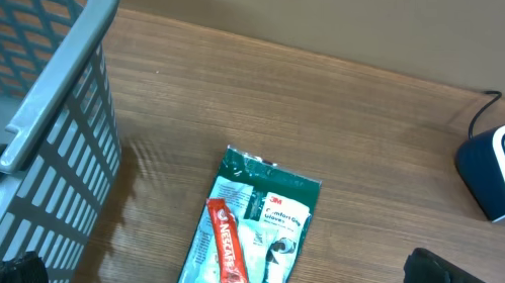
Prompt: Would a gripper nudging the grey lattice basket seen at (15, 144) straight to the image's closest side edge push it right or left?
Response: left

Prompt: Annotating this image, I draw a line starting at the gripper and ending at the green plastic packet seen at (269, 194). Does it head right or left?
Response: right

